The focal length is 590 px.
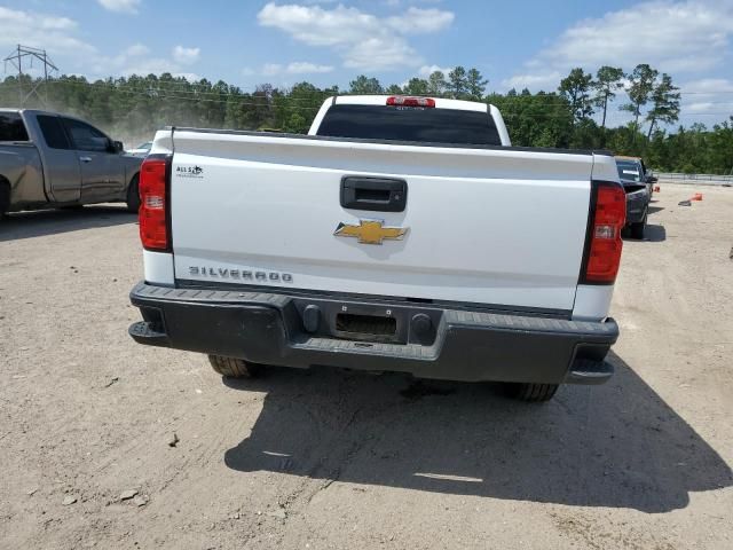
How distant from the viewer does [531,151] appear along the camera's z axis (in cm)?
277

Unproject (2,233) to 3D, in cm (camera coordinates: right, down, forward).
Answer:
(-586, -67, 948)

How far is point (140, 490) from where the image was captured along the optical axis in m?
2.94

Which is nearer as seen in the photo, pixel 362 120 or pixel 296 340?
pixel 296 340

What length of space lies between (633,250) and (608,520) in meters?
9.39

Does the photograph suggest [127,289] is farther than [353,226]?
Yes

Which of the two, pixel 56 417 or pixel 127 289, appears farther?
pixel 127 289

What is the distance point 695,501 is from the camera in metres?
3.08

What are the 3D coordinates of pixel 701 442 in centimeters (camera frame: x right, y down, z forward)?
(211, 106, 371)

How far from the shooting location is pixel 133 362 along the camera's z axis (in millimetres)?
4496

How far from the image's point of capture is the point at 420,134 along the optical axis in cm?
506

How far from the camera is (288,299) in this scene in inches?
116

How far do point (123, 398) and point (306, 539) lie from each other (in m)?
1.89

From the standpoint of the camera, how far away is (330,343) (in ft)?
9.61

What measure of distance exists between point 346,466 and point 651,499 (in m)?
1.61

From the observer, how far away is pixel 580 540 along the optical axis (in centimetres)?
272

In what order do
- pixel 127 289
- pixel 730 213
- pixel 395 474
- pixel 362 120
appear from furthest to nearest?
pixel 730 213
pixel 127 289
pixel 362 120
pixel 395 474

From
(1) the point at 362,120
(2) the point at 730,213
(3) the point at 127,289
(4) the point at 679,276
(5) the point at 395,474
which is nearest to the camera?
(5) the point at 395,474

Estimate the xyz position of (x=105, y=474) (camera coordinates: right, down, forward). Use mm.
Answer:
(-1350, 1035, 3049)

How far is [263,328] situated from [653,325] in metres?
4.93

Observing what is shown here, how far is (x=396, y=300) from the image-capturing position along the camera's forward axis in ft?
9.77

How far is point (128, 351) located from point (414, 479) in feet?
8.86

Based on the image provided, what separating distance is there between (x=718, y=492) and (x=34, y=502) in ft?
11.5
